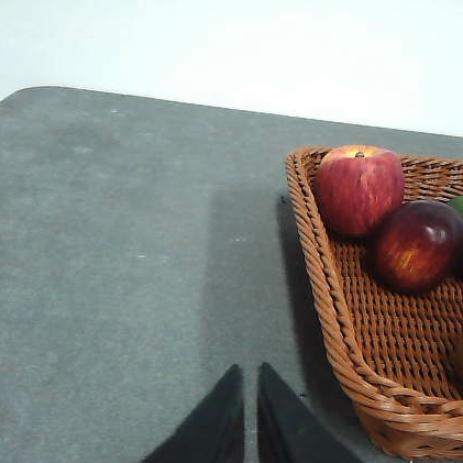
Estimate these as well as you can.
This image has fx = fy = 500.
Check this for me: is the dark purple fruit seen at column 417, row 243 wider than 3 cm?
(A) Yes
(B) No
A

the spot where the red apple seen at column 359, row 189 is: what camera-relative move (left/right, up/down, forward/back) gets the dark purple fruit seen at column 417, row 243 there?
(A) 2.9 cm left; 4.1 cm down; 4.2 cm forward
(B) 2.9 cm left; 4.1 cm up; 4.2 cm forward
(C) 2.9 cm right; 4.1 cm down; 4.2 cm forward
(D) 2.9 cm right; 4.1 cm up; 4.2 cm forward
B

